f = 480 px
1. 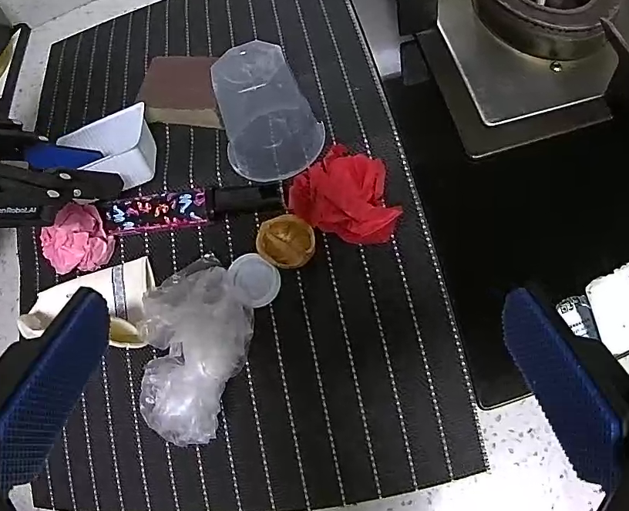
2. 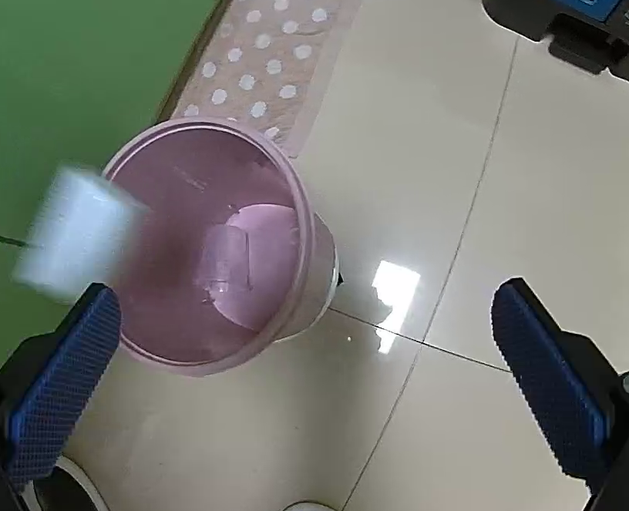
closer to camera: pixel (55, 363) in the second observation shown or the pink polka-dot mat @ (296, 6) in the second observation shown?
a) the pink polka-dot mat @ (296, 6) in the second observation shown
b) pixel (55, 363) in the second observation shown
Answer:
b
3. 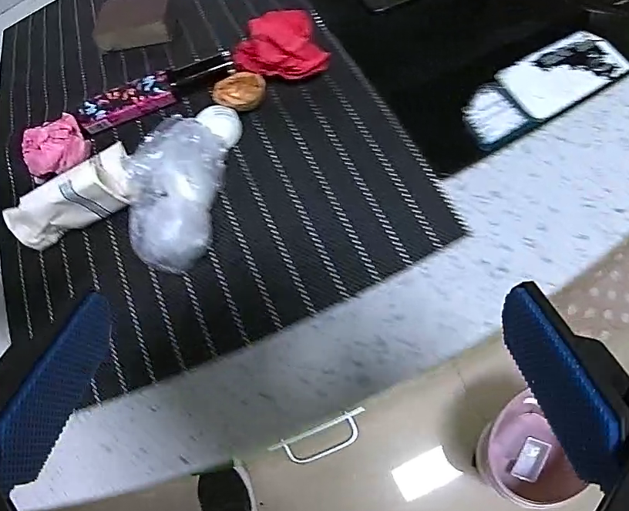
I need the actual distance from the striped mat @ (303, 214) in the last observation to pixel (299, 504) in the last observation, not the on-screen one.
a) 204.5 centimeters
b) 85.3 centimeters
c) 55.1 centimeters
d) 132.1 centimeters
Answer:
b
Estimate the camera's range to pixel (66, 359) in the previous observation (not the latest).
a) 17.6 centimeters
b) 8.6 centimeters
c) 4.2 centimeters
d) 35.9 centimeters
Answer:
b
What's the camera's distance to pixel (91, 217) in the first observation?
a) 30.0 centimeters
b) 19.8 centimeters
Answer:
a
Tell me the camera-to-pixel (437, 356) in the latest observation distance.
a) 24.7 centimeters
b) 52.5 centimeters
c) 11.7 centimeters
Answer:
a
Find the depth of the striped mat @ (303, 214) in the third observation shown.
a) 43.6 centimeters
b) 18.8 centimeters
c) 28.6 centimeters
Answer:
c
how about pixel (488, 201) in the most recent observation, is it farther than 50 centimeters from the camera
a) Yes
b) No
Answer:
b
